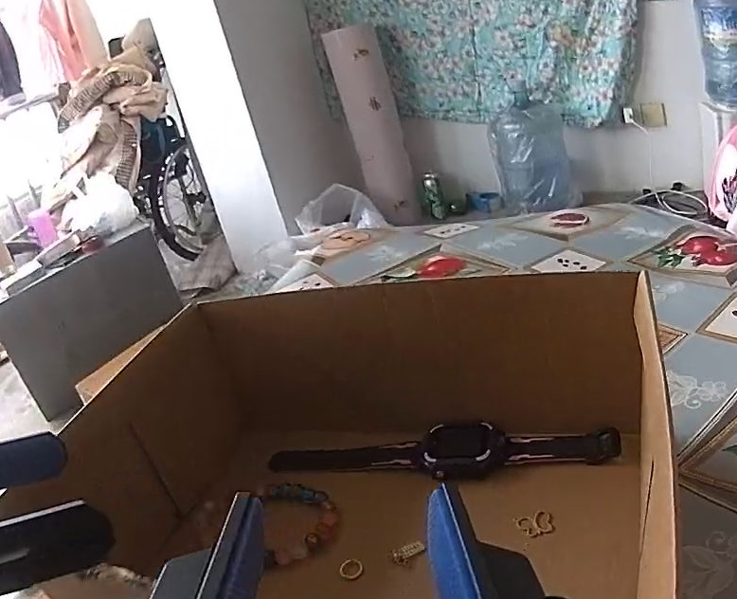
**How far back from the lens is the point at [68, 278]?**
1.49 m

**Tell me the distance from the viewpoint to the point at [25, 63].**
2.00 m

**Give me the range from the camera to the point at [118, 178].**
1.97 m

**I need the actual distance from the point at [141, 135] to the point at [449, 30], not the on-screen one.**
1.23 m

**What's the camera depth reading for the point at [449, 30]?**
2.02 m

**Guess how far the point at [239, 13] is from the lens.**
1.81 m

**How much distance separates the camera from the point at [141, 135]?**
2.07 m

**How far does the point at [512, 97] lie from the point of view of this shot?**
2.06 m

